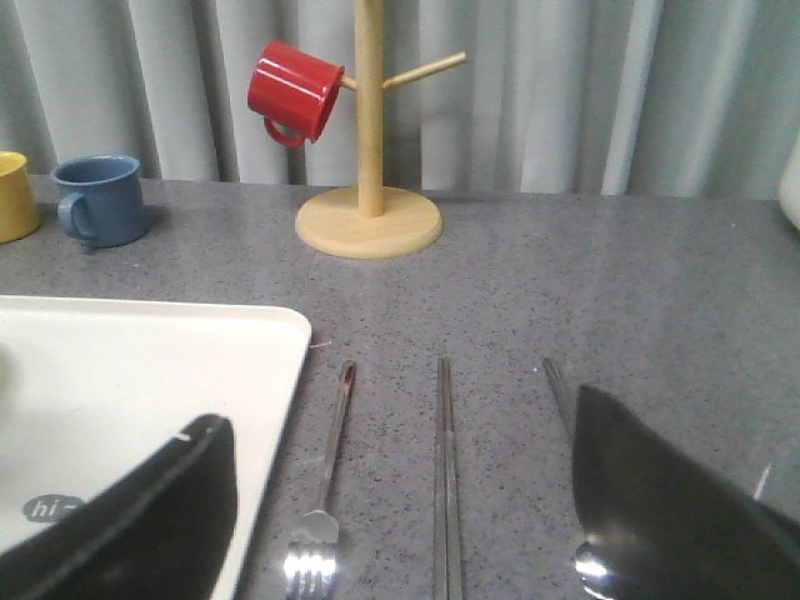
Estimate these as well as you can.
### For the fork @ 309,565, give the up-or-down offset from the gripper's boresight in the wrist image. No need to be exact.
In the tool frame, the up-or-down offset from the tool line to the fork @ 309,565 is 6 inches down.

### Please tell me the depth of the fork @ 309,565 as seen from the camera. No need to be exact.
The camera is separated from the fork @ 309,565 by 12 inches.

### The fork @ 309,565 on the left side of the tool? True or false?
true

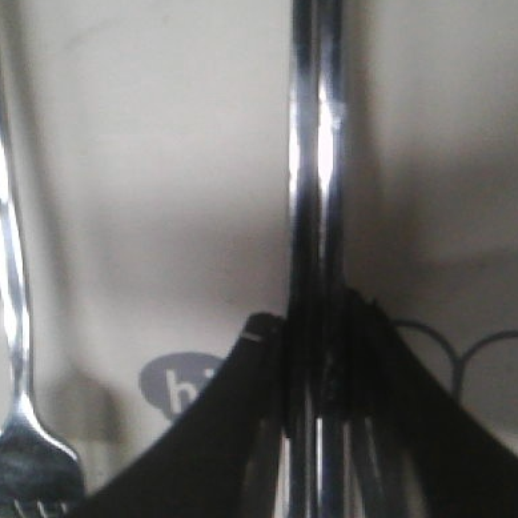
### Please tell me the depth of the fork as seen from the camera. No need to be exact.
The camera is separated from the fork by 5 inches.

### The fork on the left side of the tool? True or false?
true

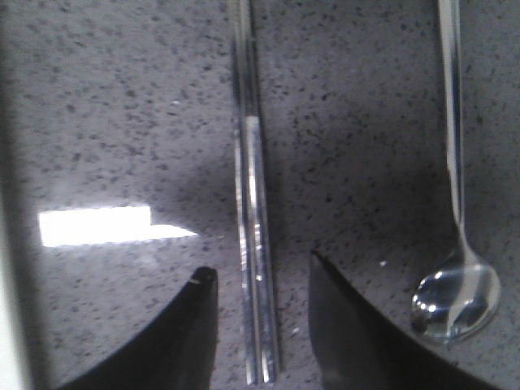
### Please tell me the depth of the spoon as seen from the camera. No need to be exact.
The camera is separated from the spoon by 7 inches.

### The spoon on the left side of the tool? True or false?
false

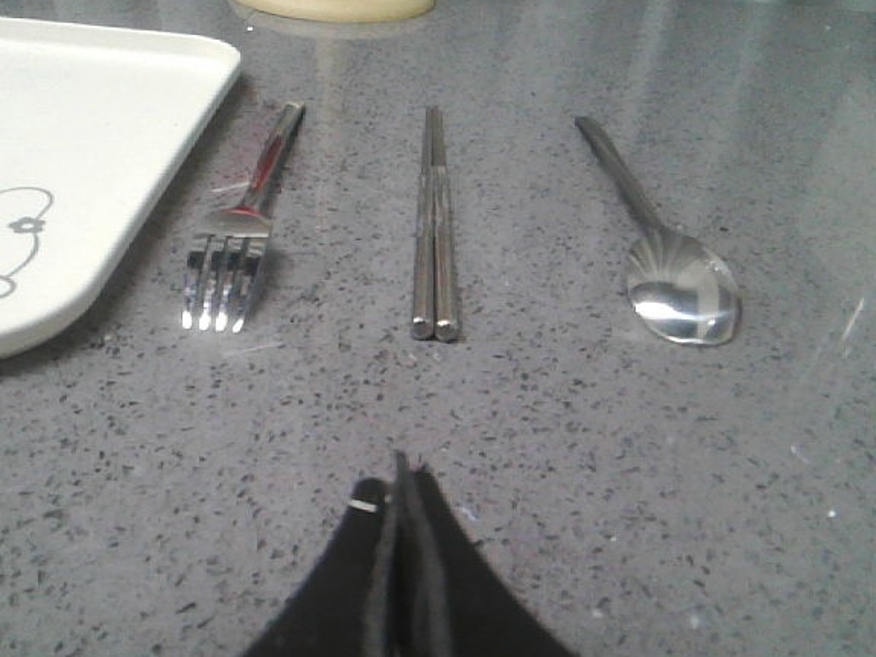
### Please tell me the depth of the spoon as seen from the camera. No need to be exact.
The camera is separated from the spoon by 10 inches.

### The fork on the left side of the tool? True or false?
true

